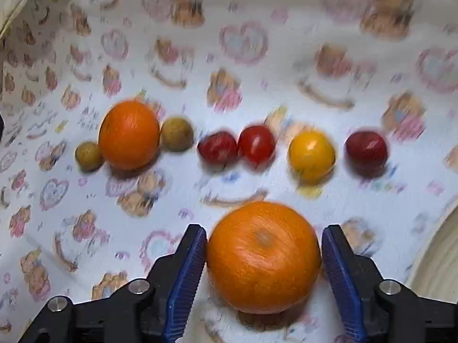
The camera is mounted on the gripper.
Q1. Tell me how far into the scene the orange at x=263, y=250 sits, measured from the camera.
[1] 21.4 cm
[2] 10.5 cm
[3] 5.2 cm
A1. 2

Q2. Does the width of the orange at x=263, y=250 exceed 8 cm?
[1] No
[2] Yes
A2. 1

